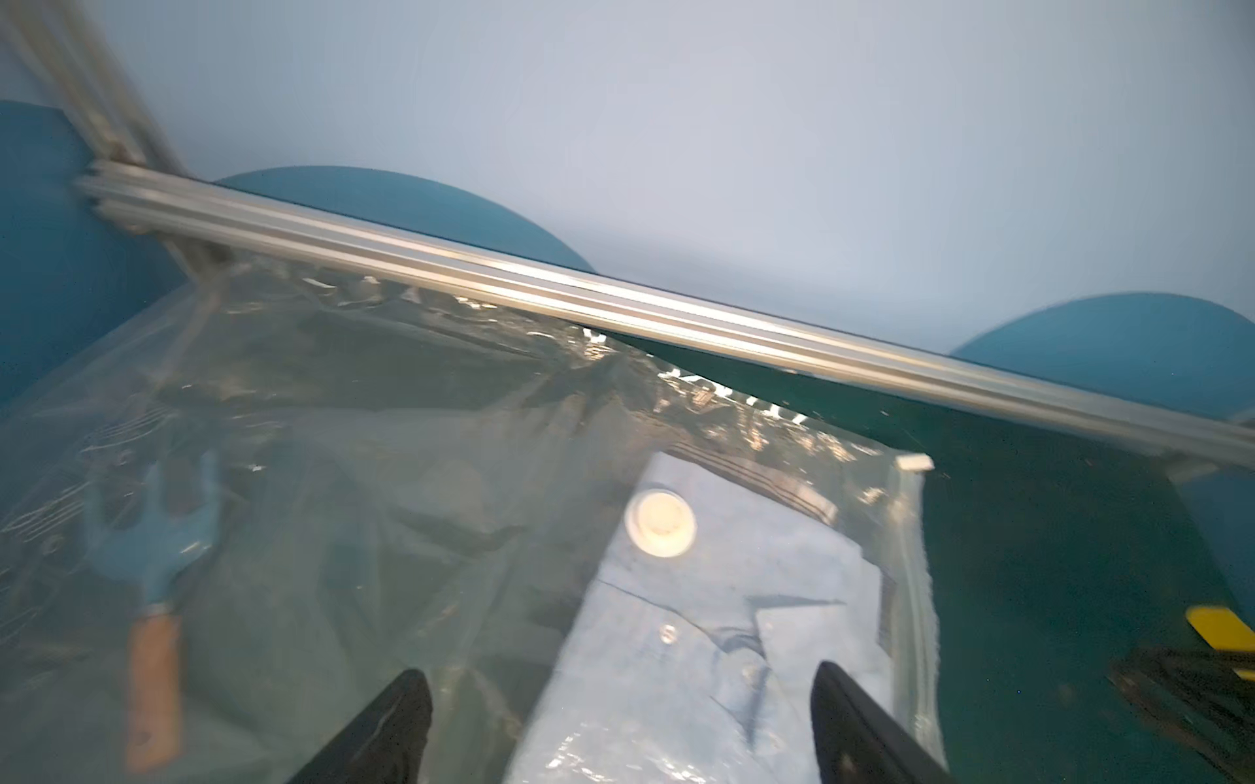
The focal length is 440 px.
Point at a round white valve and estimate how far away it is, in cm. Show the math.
Position in the image: (659, 522)
Endpoints: (624, 523), (695, 523)
Span in the image = 695 - 624 = 71 px
True span: about 5.5 cm
Depth = focal length * true span / span in the image = 440 * 5.5 / 71 = 34.1 cm
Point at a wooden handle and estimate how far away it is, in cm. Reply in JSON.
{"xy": [155, 686], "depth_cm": 26.6}
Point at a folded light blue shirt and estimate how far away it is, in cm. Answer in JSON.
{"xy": [679, 652], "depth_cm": 28.6}
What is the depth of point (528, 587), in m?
0.34
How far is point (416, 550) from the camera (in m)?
0.33
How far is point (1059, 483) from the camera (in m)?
0.50
